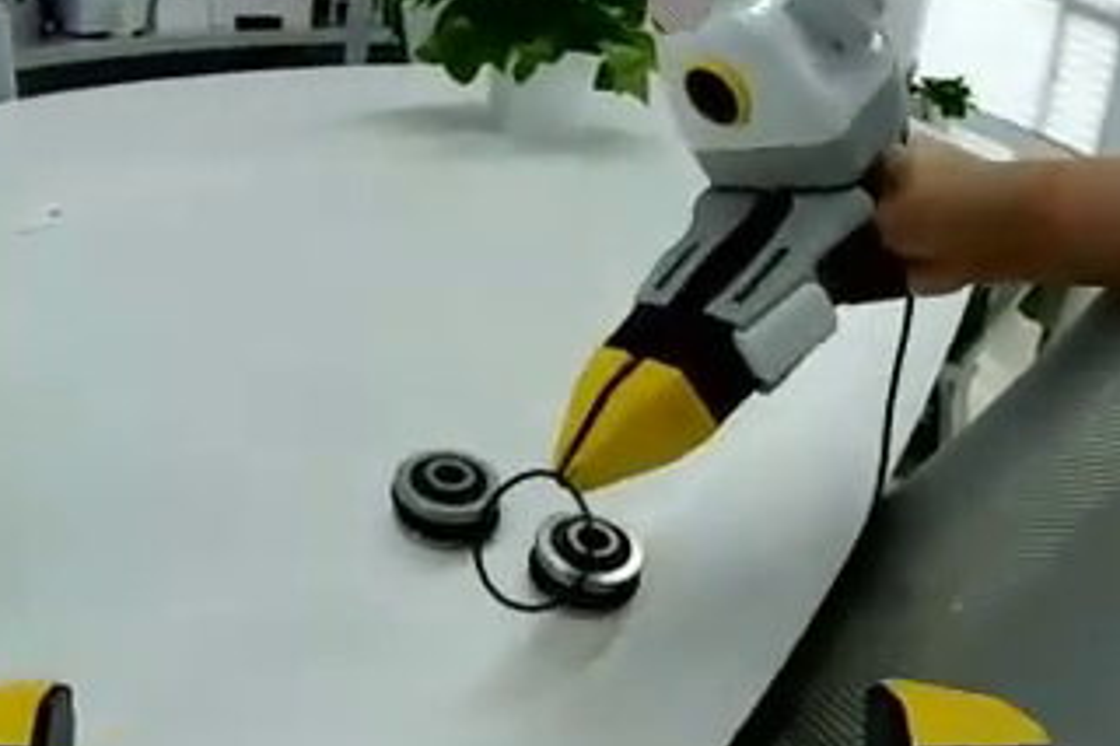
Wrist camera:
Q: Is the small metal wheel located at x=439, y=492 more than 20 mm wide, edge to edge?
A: Yes.
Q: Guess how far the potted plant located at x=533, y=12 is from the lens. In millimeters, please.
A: It's about 859 mm away.
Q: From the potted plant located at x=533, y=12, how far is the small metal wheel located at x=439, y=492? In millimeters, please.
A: Looks like 756 mm.
